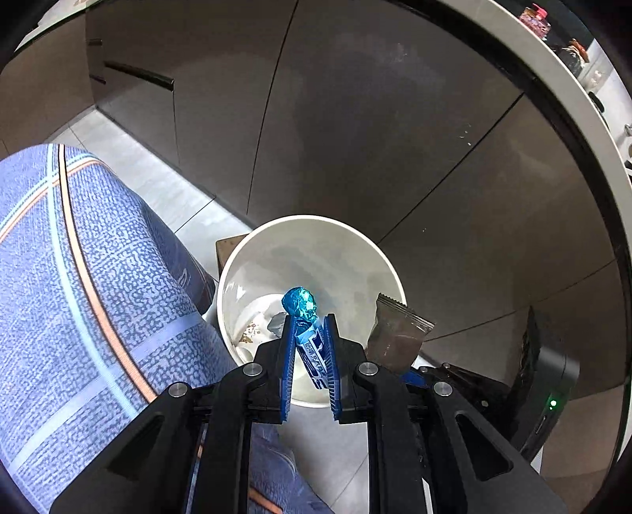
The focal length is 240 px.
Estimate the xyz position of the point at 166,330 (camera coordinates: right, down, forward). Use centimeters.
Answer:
(-6.6, 3.0, 9.4)

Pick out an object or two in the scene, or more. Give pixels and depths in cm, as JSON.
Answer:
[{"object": "white bin", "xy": [253, 253], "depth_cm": 26.1}, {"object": "blue-and-white wrapper", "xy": [306, 328], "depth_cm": 11.8}]

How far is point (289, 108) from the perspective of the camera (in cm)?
37.2

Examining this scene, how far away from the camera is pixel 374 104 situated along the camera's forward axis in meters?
0.29

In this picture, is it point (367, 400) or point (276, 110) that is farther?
point (276, 110)

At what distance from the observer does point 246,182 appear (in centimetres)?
60.7

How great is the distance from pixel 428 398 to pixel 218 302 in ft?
0.57

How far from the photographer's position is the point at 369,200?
43.9cm

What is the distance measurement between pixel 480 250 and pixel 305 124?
389 millimetres

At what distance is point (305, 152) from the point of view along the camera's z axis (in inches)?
17.12

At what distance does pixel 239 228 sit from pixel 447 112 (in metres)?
0.69

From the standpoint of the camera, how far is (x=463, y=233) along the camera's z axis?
0.36 metres

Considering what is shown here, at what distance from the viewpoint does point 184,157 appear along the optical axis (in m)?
0.68

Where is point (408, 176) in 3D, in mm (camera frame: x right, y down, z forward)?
(160, -145, 356)

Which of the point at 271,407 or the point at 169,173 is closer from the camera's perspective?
the point at 271,407

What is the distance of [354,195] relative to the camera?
17.69 inches

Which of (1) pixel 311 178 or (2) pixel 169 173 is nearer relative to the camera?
(1) pixel 311 178

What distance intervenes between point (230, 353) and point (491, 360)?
0.74m
